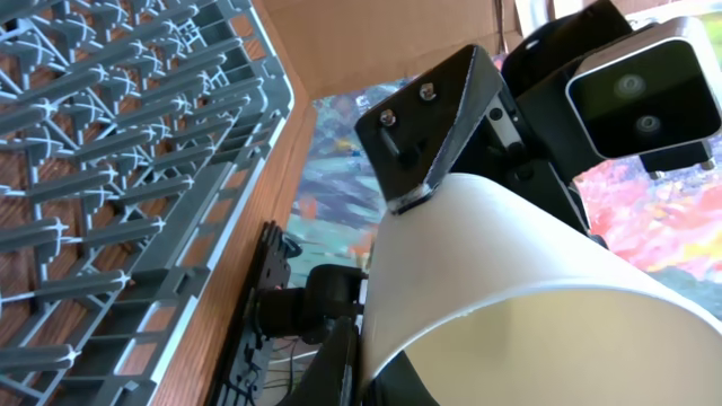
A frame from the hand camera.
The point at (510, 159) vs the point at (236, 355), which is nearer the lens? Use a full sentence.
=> Of the point at (510, 159) and the point at (236, 355), nearest the camera position is the point at (510, 159).
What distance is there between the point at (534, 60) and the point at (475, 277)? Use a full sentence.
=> The straight-line distance between the point at (534, 60) and the point at (475, 277) is 18.0 centimetres.
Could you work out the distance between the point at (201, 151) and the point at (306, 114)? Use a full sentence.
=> The 3D distance between the point at (201, 151) and the point at (306, 114) comes to 49.2 centimetres.
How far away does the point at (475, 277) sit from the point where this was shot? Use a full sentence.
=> The point at (475, 277) appears at a camera distance of 6.8 centimetres.
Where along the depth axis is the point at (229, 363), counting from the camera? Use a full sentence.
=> The distance from the camera to the point at (229, 363) is 42.8 centimetres.
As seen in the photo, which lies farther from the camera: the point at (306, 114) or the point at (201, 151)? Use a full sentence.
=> Between the point at (306, 114) and the point at (201, 151), the greater distance from the camera belongs to the point at (306, 114).
